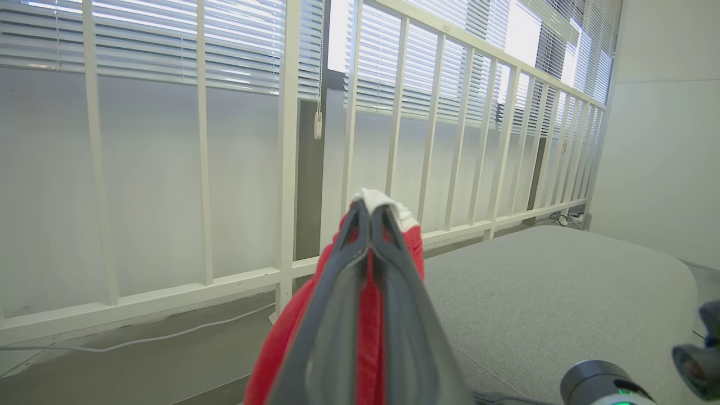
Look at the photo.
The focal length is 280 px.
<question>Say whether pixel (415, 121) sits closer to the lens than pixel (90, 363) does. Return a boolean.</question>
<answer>False</answer>
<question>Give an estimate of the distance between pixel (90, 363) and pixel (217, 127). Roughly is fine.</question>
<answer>Estimated: 678mm.</answer>
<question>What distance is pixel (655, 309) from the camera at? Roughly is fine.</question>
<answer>I'd estimate 522mm.</answer>
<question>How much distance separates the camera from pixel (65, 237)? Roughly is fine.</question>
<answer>Its depth is about 662mm.</answer>
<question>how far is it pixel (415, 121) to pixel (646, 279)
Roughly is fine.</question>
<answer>Estimated: 876mm.</answer>
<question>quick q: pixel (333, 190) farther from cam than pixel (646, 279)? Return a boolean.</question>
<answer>True</answer>
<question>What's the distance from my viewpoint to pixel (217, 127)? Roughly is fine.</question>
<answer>Looks like 826mm.</answer>
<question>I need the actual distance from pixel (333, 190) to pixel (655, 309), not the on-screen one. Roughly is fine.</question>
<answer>921mm</answer>
